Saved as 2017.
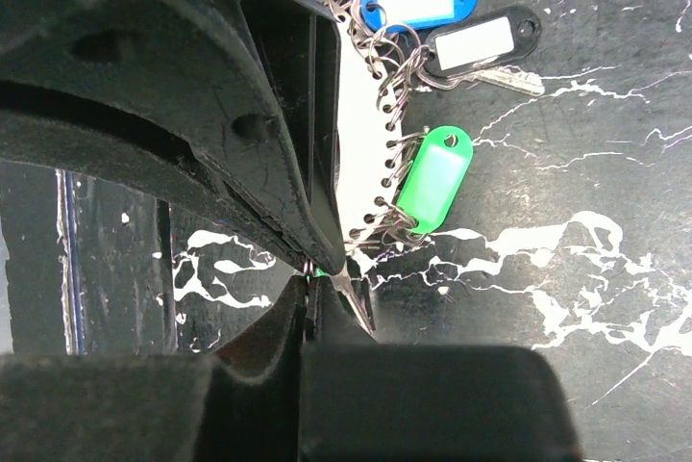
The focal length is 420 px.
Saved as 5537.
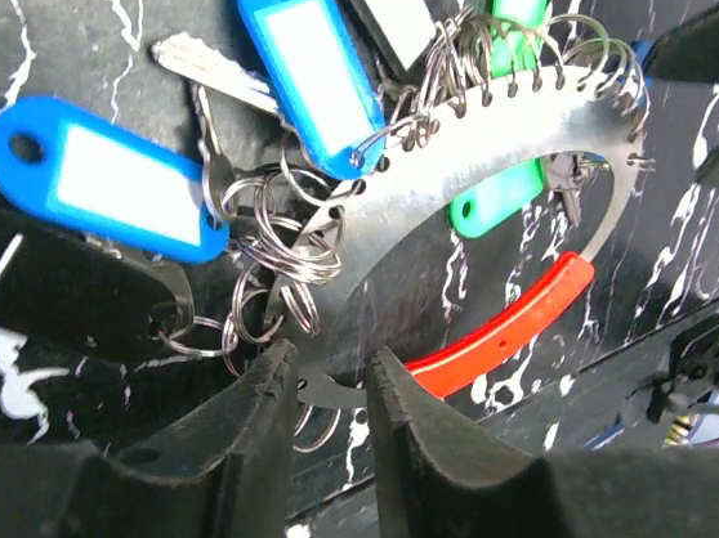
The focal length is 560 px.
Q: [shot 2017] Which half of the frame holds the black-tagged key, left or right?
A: right
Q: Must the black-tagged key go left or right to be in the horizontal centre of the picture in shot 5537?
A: right
